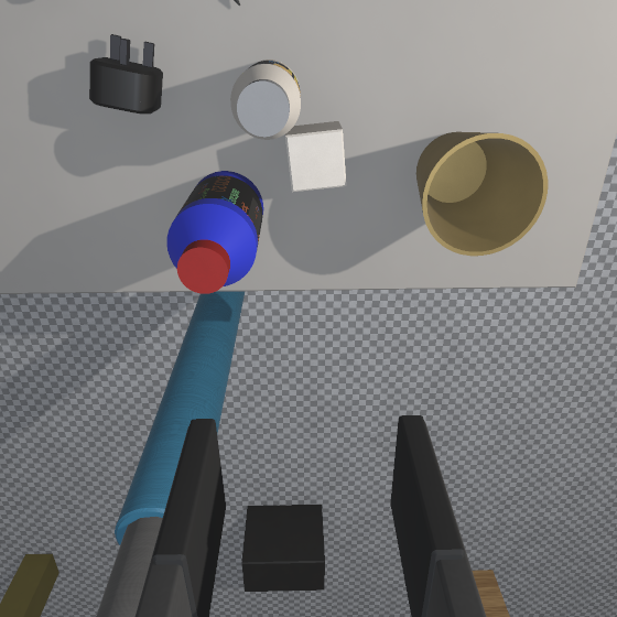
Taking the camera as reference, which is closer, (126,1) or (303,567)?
(126,1)

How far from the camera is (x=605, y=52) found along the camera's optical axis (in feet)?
1.22

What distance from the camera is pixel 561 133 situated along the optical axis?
398 mm

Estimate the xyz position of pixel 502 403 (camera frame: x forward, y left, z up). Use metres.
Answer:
(1.603, -0.601, -0.294)

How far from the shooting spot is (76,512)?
1.78m

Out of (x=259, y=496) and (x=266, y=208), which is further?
(x=259, y=496)

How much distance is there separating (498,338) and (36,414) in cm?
139.7

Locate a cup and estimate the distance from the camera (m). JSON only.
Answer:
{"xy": [480, 191], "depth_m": 0.408}

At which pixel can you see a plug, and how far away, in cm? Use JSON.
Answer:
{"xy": [126, 79], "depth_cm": 33.5}

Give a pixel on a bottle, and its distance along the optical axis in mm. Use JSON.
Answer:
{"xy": [216, 233], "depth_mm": 318}

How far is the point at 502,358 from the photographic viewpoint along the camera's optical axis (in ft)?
5.00

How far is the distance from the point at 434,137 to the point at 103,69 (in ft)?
0.78

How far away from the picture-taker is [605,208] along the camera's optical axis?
1316 millimetres

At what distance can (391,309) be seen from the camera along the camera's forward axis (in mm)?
1438

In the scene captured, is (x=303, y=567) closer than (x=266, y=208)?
No

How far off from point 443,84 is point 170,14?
19.8 centimetres

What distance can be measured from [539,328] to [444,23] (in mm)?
1277

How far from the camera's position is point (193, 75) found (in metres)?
0.37

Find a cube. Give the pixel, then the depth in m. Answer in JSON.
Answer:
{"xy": [316, 157], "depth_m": 0.363}

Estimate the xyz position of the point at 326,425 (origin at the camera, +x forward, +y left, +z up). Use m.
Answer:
(1.628, -0.057, -0.368)

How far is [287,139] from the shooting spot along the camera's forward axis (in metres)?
0.36
